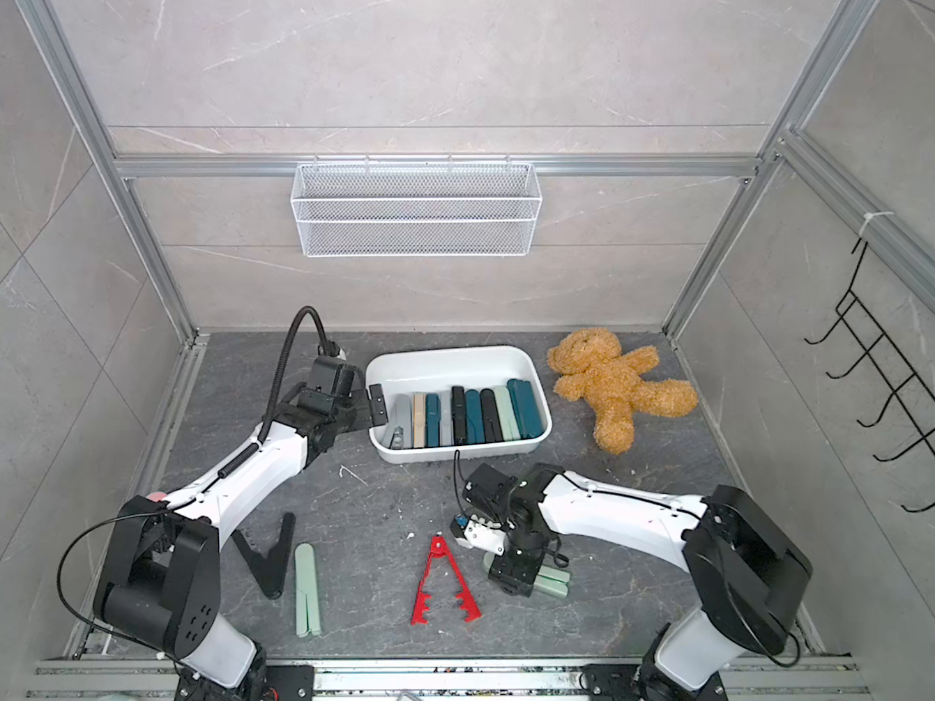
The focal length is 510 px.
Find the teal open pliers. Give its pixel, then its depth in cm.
(472, 397), 106.7 cm
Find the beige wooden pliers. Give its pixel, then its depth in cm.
(419, 398), 105.9 cm
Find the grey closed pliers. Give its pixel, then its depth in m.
(446, 403), 1.050 m
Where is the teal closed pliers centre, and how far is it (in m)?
(431, 431), 1.008 m
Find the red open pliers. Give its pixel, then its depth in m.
(438, 548), 0.873 m
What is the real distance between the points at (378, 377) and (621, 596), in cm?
60.9
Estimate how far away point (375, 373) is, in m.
1.087
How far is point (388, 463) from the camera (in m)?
0.991
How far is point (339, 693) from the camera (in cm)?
76.5
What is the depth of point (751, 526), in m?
0.474
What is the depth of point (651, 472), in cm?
99.4
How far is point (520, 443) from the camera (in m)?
0.987
